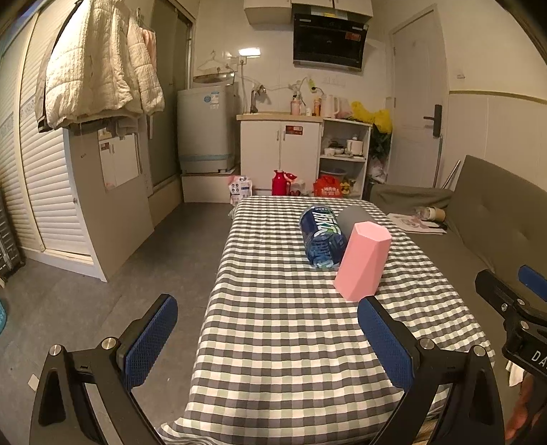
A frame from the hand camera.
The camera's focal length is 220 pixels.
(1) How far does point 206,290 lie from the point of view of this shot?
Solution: It's roughly 38.5 in from the lens.
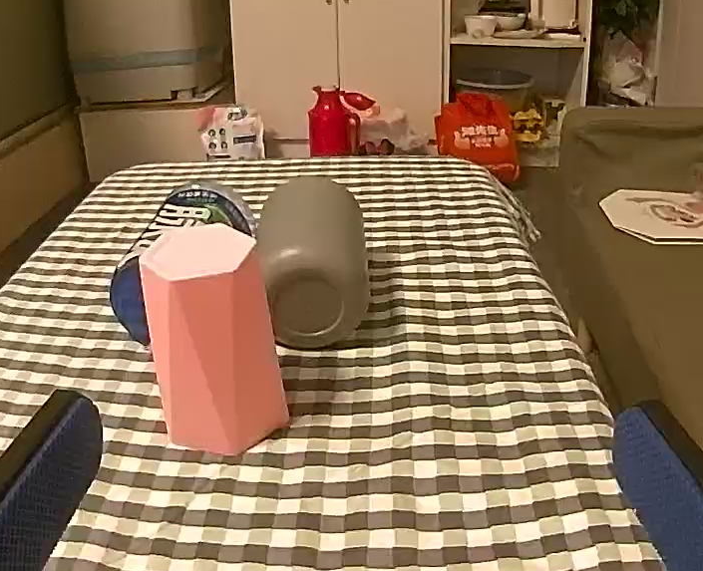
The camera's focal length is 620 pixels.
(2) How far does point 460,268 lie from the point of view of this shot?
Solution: It's roughly 16.8 in from the lens.
